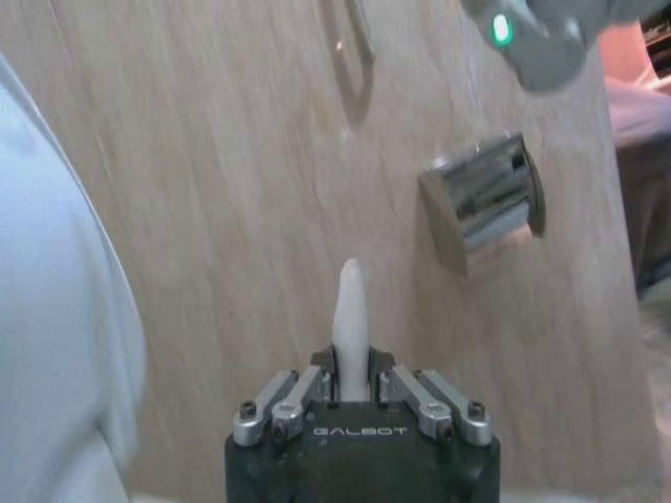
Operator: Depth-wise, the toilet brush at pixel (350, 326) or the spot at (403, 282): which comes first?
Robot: the toilet brush at pixel (350, 326)
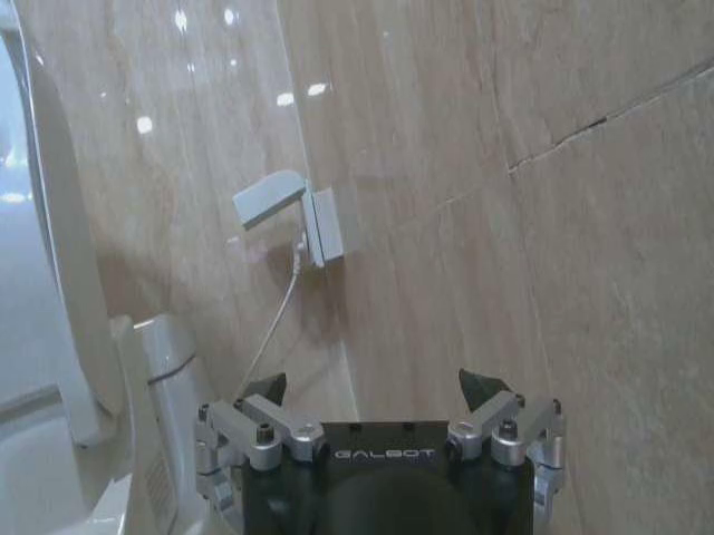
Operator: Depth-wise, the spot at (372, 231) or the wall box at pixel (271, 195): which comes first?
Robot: the spot at (372, 231)
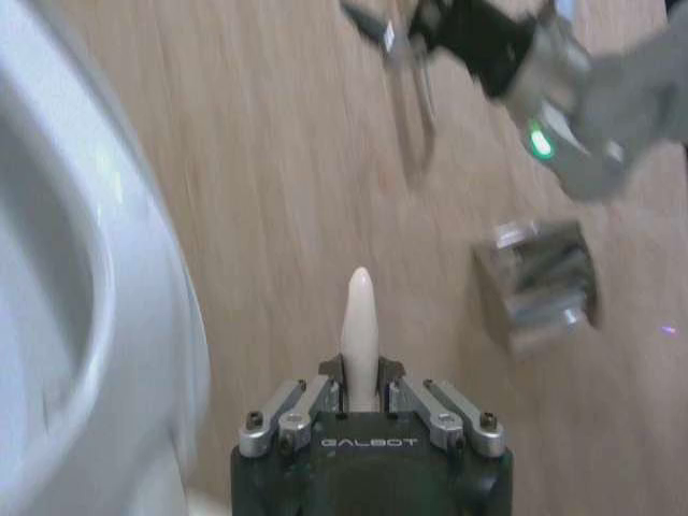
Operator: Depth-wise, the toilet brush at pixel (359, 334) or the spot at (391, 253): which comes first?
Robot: the toilet brush at pixel (359, 334)
